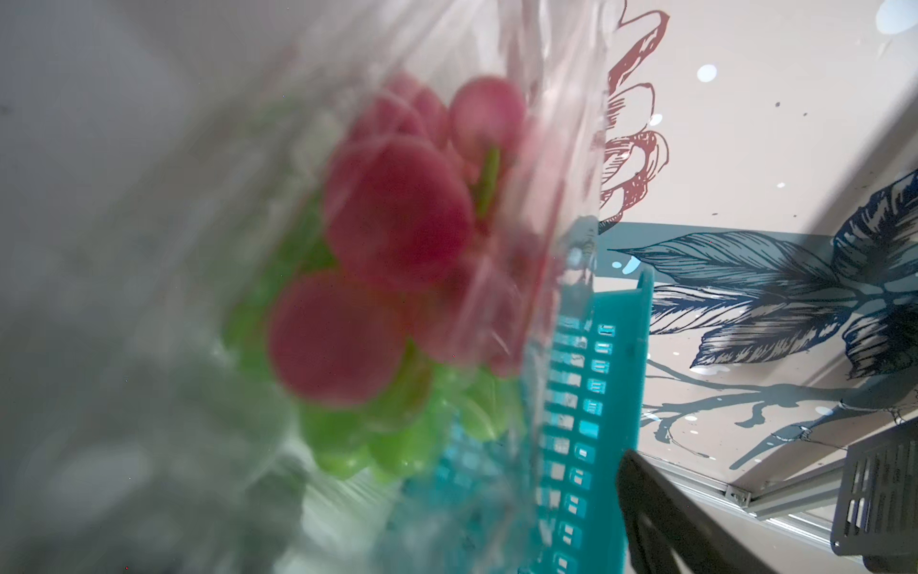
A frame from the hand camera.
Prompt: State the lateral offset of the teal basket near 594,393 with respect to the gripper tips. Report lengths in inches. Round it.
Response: The lateral shift required before the jaws line up with the teal basket near 594,393 is 3 in to the right.

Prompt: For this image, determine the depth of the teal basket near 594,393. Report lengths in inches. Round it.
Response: In camera coordinates, the teal basket near 594,393 has a depth of 6 in.

